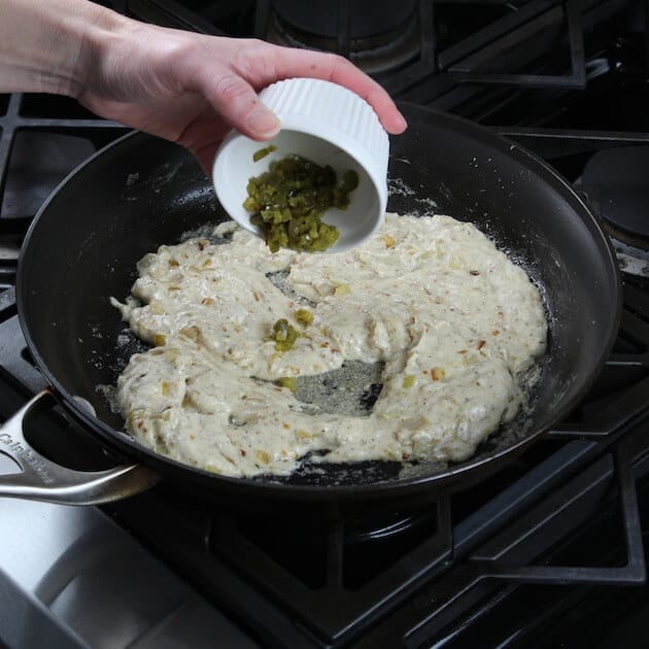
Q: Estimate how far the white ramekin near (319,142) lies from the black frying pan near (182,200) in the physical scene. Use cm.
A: 13.1 cm
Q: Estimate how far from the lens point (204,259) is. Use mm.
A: 665 mm
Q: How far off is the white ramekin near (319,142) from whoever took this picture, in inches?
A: 23.7 in
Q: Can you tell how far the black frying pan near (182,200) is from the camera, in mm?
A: 708 mm
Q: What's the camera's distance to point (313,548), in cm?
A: 56.2 cm
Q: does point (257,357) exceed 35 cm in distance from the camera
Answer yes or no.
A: yes
